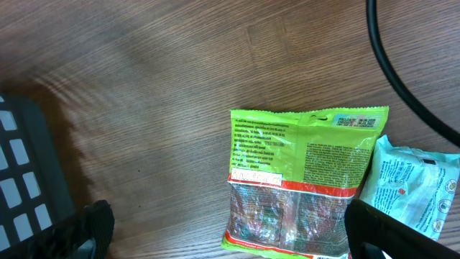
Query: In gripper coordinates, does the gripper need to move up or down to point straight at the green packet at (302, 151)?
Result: Down.
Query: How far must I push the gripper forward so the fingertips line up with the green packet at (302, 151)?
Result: Around 0.118 metres.
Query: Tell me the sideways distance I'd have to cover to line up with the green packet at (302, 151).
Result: 0.068 metres to the right.
